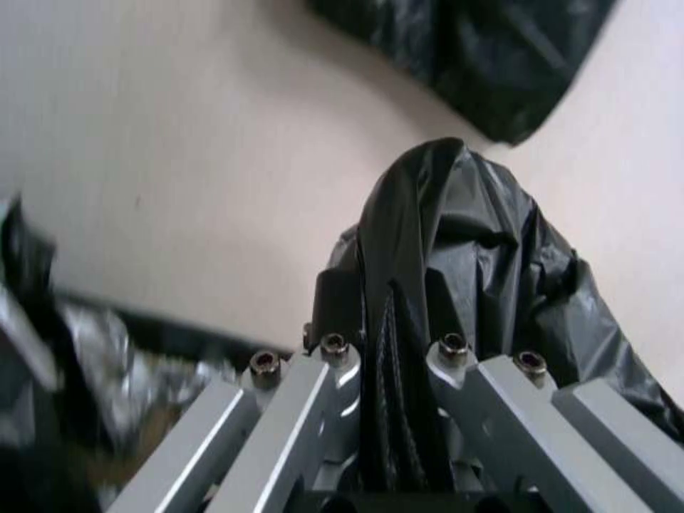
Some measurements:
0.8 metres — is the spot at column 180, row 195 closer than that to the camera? yes
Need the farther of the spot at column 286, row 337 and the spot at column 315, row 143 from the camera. spot at column 286, row 337
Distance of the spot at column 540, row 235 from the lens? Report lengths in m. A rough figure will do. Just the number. 0.18
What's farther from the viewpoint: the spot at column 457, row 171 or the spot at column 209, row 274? spot at column 209, row 274
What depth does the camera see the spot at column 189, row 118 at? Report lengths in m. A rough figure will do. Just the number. 0.34
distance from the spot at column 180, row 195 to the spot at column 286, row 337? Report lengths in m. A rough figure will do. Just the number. 0.20
